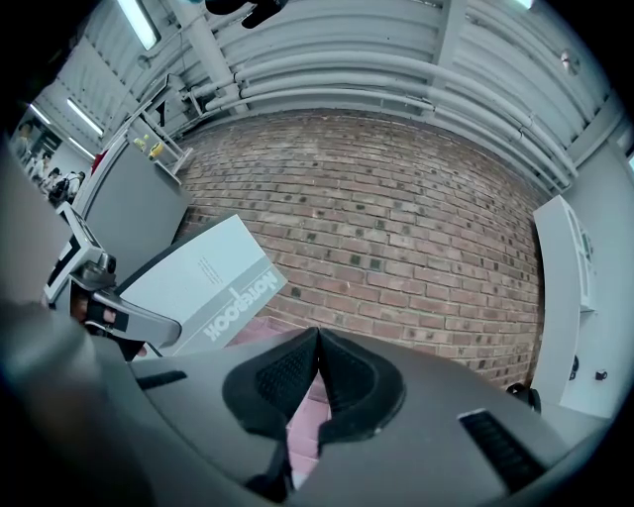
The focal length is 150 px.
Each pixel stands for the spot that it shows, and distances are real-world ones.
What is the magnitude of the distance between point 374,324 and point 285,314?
339mm

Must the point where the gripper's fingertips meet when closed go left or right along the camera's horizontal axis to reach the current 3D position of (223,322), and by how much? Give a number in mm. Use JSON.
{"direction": "left", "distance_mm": 117}

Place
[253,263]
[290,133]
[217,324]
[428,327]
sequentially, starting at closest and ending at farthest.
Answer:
[217,324]
[253,263]
[428,327]
[290,133]

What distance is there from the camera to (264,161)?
2.663 feet

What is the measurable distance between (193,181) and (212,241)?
3.998ft

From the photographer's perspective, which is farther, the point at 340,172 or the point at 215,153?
the point at 215,153

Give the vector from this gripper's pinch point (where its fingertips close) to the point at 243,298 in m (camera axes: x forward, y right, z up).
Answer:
(0.082, -0.096, -0.010)

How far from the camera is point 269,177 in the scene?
0.762m

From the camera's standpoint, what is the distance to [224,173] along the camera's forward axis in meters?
0.844

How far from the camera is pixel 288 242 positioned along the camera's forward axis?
0.632 meters

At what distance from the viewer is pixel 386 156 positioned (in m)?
0.713

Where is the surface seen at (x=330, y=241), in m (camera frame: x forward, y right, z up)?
(0.610, 0.051, 0.050)

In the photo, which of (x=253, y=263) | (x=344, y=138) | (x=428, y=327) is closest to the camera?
(x=253, y=263)

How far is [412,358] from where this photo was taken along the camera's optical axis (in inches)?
2.39

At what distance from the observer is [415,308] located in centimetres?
49.2

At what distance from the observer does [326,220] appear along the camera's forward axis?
0.639m

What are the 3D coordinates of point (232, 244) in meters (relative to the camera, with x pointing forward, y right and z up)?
(0.193, -0.121, 0.013)

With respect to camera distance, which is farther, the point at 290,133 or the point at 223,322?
the point at 290,133

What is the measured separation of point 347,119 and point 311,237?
0.979 m

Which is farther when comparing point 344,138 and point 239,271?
point 344,138

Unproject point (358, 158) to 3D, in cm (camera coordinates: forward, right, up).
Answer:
(72.6, 22.0, 51.8)

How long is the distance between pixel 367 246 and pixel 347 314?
0.911 ft

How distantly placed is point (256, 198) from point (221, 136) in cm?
107.0

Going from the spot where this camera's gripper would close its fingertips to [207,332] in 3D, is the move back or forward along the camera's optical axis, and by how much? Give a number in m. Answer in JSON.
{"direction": "forward", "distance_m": 0.044}

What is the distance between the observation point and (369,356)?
0.066 meters

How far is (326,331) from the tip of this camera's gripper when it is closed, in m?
0.015

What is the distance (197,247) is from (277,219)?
534mm
